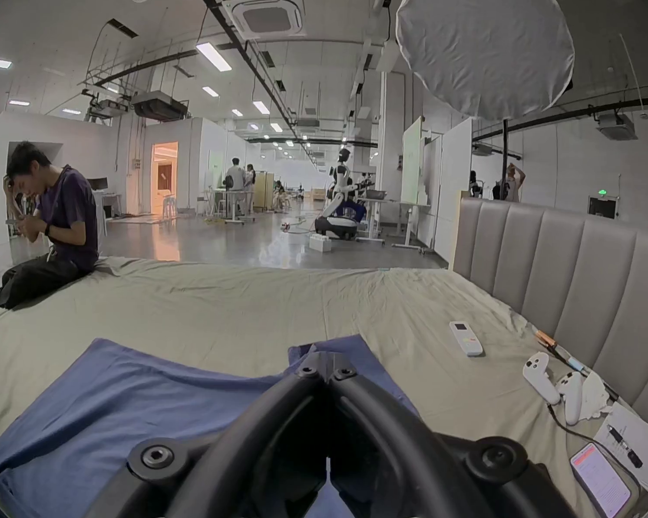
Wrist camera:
point [188, 118] vs point [190, 278], which is further away
Point [188, 118].
Can you estimate how far point [227, 364] is from point [299, 101]? I need it in meters.
About 7.92 m.
Is the gap between the camera and point [160, 256] smaller than 2 m?
No.
Is point [227, 364] more in the foreground than point [299, 101]?
Yes.
How far is point [197, 199] from where the picture was taken? I need it in meters.
About 6.34 m.
From where this photo was taken, how far away is point [133, 124]? I need it in meters.
About 5.12 m.
